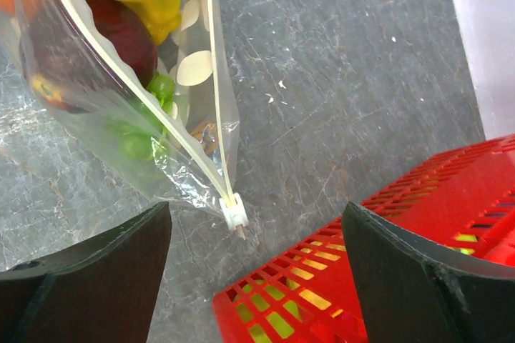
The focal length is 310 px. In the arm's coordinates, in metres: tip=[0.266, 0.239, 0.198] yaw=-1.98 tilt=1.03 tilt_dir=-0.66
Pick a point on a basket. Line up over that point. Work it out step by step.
Basket: at (478, 199)
Going straight down, the gripper lands at: (188, 203)
Error right in the picture ≈ 0.191 m
Error up in the picture ≈ 0.003 m
Picture right, in the arm's axes = (cos(yaw), sin(yaw)) = (cos(-1.98), sin(-1.98)) = (-0.398, -0.917)
Picture up, in the arm's axes = (-sin(yaw), cos(yaw)) = (0.917, -0.398)
Move = error right × picture right + error up × picture up = 0.191 × (-0.398, -0.917) + 0.003 × (0.917, -0.398) = (-0.073, -0.176) m
Goal = tip + move = (0.266, 0.239) + (-0.073, -0.176) = (0.193, 0.063) m
Length of the move = √((-0.073)² + (-0.176)²) = 0.191 m
Already lined up (within 0.02 m)? 0.191 ≥ 0.02, so no
